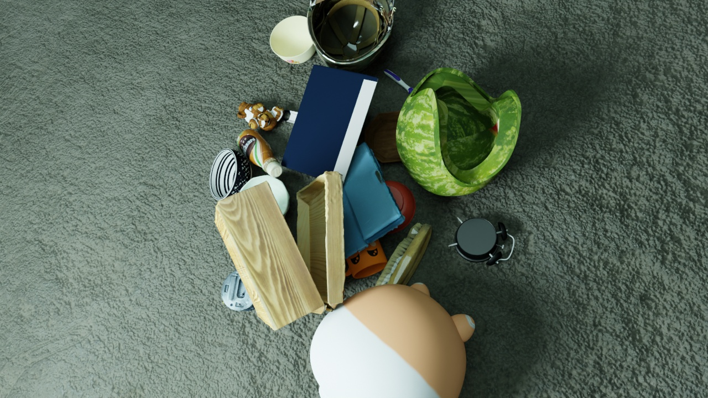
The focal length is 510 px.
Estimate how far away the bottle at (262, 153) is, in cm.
116.1
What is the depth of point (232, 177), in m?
1.142
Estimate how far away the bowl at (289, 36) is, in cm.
125.4
